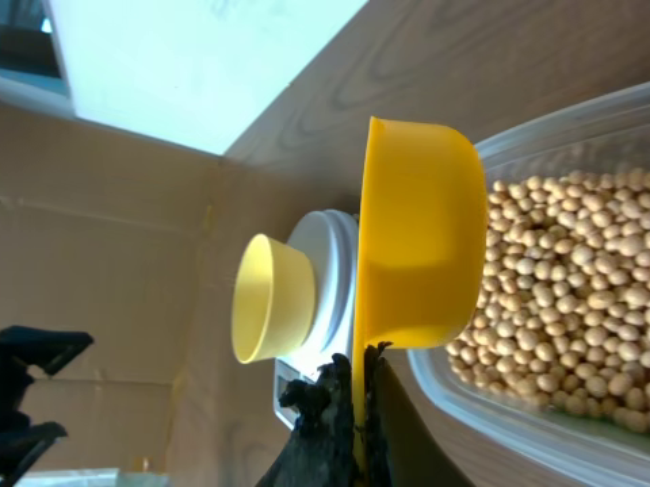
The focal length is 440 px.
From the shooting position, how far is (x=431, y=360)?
0.648 ft

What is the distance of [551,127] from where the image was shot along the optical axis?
157 millimetres

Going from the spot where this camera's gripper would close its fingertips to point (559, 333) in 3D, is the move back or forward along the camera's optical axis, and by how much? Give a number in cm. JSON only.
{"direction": "forward", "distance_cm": 6.4}

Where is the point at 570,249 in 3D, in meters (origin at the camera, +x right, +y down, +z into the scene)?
(0.094, 0.002, 0.164)

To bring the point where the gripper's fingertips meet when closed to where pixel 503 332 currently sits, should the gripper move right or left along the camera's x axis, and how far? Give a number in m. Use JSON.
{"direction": "right", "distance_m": 0.068}

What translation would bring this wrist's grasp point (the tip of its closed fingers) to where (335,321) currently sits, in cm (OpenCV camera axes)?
(0.5, 3.1, 27.5)

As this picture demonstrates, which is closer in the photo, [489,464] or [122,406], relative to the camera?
[489,464]

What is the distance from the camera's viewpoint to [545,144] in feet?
0.537

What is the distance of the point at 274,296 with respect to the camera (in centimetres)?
35.9

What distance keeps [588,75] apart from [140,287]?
3.522 ft

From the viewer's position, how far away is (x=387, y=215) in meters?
0.096

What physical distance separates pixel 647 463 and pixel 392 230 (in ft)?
0.329

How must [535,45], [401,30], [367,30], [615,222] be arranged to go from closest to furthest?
1. [615,222]
2. [535,45]
3. [401,30]
4. [367,30]

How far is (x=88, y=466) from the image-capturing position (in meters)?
1.039

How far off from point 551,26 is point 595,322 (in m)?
0.194

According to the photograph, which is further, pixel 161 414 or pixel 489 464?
pixel 161 414

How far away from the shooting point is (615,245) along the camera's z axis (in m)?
0.151

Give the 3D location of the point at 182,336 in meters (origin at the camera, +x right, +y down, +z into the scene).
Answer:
(-0.362, 0.236, 1.133)

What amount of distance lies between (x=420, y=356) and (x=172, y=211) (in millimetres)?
1046

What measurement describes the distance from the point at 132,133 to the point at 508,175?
1106 mm

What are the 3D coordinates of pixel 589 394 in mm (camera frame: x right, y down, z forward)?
(93, 53, 150)

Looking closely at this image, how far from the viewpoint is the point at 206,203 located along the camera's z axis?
46.38 inches

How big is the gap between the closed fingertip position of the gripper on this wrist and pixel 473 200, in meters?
0.054

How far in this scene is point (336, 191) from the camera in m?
0.486

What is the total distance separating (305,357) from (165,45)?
54.0 centimetres

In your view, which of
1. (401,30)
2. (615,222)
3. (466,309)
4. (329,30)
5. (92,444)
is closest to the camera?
(466,309)

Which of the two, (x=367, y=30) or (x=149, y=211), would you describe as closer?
(x=367, y=30)
